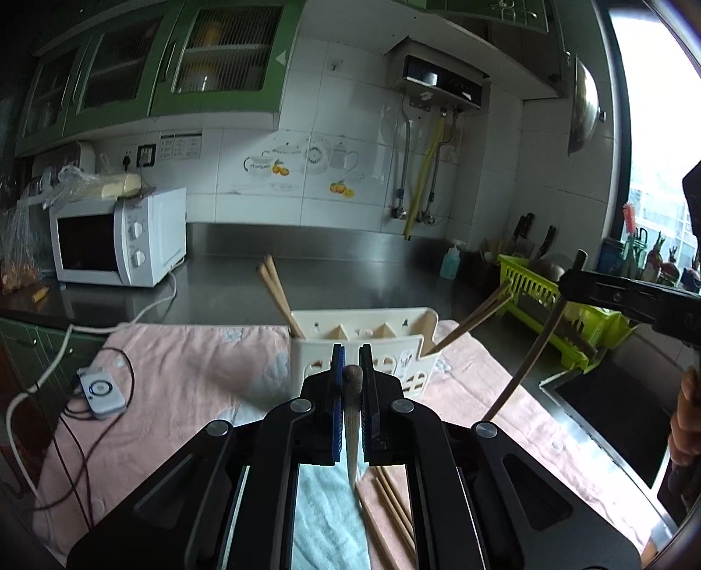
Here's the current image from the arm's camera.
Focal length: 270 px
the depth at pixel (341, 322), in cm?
Approximately 33.1 centimeters.

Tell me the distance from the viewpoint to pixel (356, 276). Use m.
Approximately 0.923 meters.

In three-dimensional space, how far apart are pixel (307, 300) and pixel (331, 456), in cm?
It comes to 63.9 centimeters.

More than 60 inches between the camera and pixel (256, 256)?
No

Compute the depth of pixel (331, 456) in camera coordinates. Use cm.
I'd estimate 6.5 centimeters.

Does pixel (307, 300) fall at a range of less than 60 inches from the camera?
Yes

